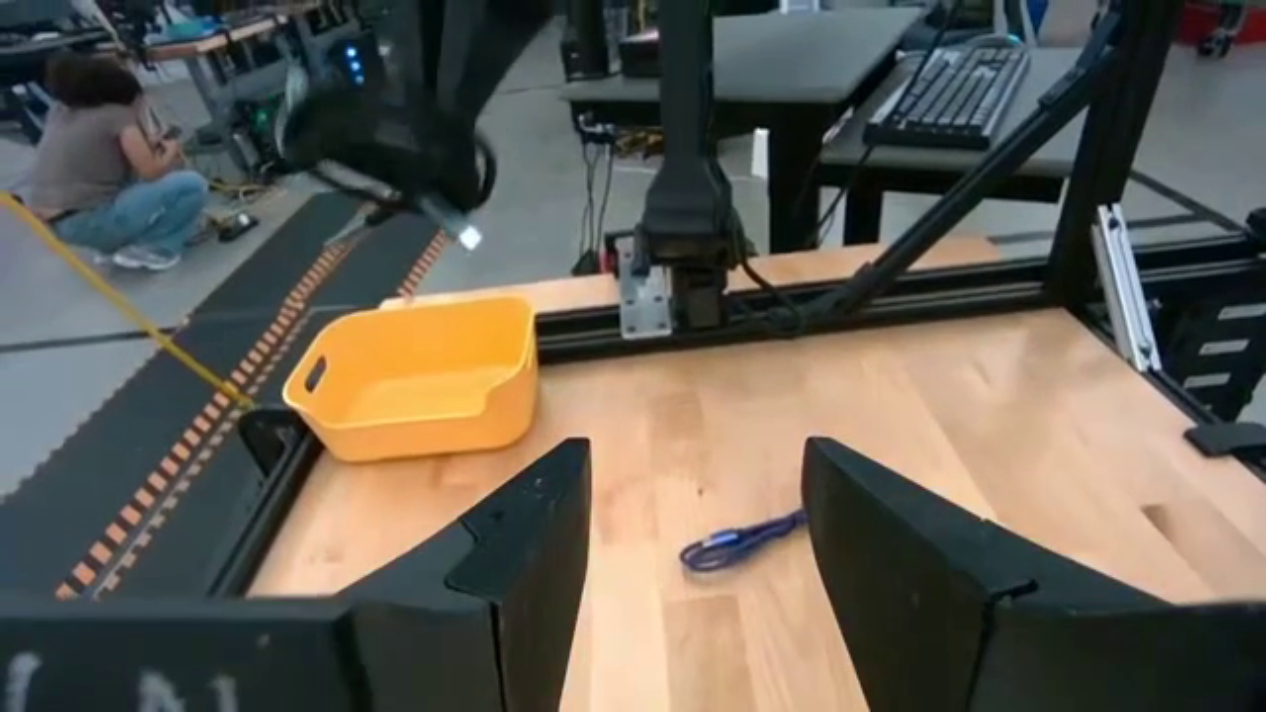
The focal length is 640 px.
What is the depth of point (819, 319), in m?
0.63
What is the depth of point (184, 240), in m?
3.25
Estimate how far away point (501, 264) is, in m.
2.78
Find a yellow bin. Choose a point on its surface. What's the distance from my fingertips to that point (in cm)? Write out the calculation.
Where the fingertips would meet: pixel (697, 474), depth ≈ 11.0 cm
Yellow bin: pixel (410, 386), depth ≈ 63.3 cm
Ahead = object depth − fingertip depth = 63.3 − 11.0 = 52.3 cm
Right of the fingertips ≈ -23.5 cm
Down from the fingertips ≈ 0.5 cm
Straight-line distance = √(ahead² + right² + down²) = √(52.3² + (-23.5)² + 0.5²) = 57.3 cm
